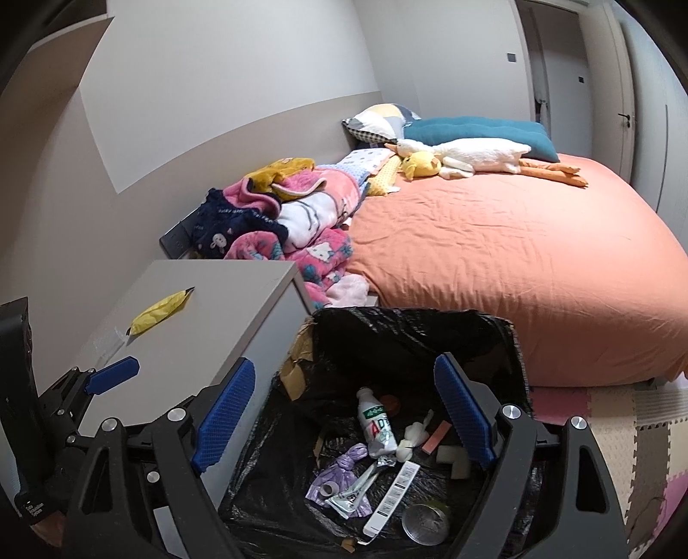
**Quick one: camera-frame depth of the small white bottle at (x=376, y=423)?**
about 41.4 centimeters

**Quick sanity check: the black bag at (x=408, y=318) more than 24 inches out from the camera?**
no

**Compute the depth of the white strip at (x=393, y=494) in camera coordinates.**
about 32.3 centimeters

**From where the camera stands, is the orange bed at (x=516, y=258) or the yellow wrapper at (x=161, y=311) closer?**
the yellow wrapper

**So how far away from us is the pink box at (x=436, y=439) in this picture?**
about 38.7 centimeters

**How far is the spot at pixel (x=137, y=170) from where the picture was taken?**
about 48.8 centimeters

